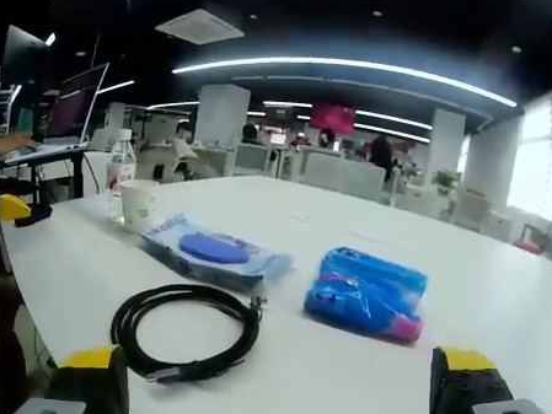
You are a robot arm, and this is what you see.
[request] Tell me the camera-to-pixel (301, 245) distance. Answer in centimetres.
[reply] Approx. 47.1 cm.
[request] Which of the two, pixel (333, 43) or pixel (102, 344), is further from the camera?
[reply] Pixel (333, 43).
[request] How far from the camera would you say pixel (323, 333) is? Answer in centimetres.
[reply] Approx. 23.6 cm.
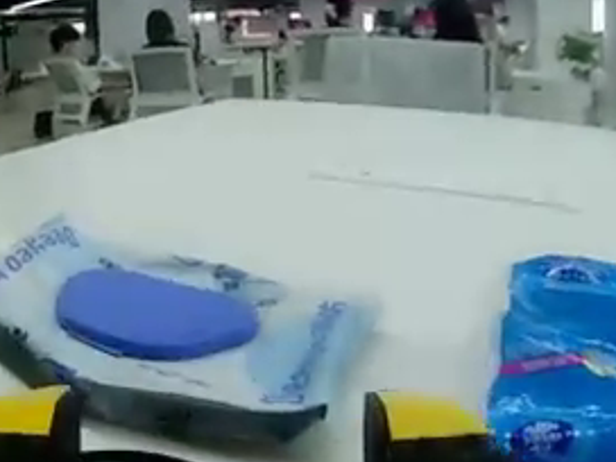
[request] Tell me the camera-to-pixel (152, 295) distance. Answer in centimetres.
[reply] Approx. 23.2 cm.
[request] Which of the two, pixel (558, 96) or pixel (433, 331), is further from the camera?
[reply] Pixel (558, 96).
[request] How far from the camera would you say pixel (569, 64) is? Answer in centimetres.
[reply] Approx. 318.0 cm.
